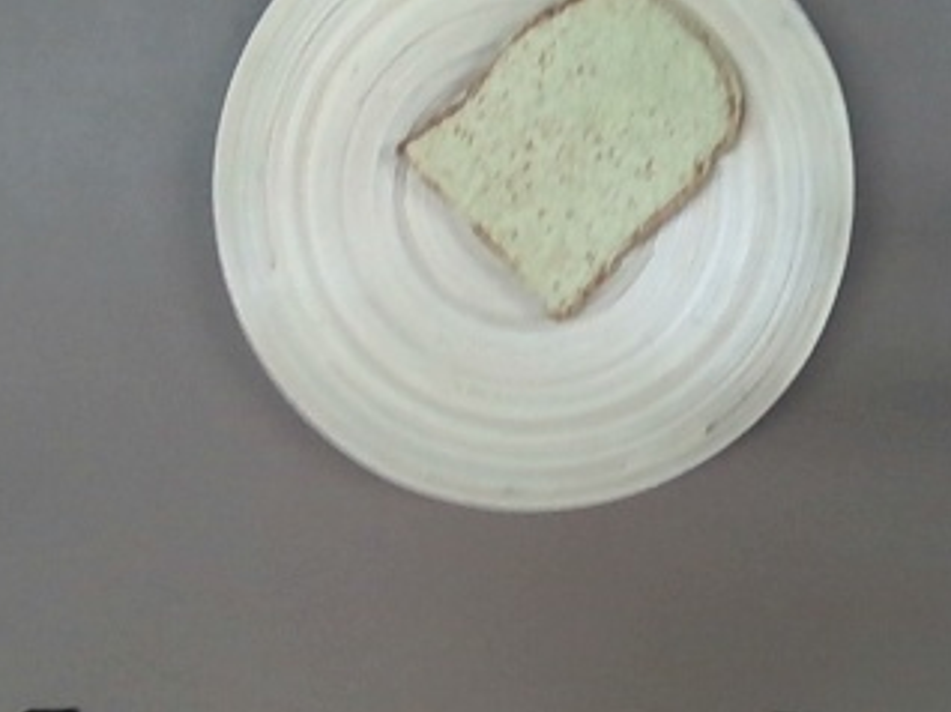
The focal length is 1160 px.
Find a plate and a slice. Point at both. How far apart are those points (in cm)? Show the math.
Plate: at (387, 324), depth ≈ 58.4 cm
Slice: at (599, 121), depth ≈ 54.5 cm
Gap across the image ≈ 14.0 cm
Depth gap = 58.4 − 54.5 = 3.9 cm
Distance = √(gap across the image² + depth gap²) = √(14.0² + 3.9²) = 14.5 cm
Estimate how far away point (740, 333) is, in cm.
56.4
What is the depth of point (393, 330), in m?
0.58
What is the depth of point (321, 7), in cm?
54.5
